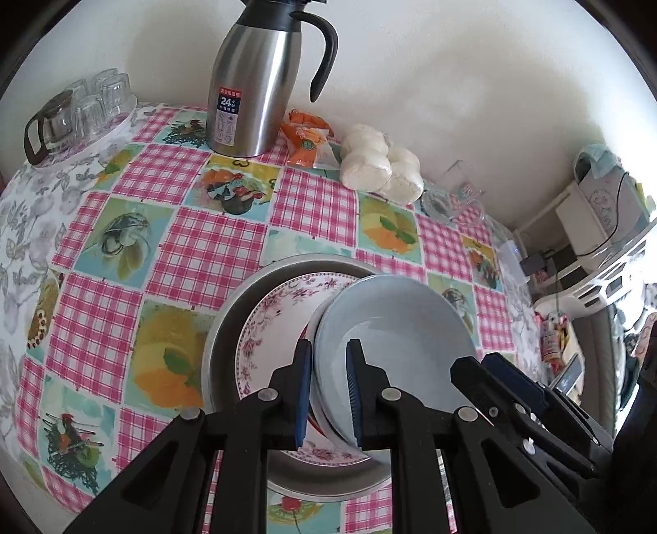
What's the depth to the metal dish at [230, 312]? A rough figure will do.
8 inches
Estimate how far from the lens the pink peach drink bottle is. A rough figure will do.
I can't find the pink peach drink bottle in this picture.
How far is the steel thermos at [259, 78] to pixel [500, 293]? A rough figure will do.
23 inches
Find out if pixel [266, 445] is farther than 5 inches from the camera
Return a boolean.
False
Point to a floral plate, then give the depth in inches.
[279, 312], 9 inches
Pixel [149, 263] closer than 4 inches to the lens? Return a boolean.
False
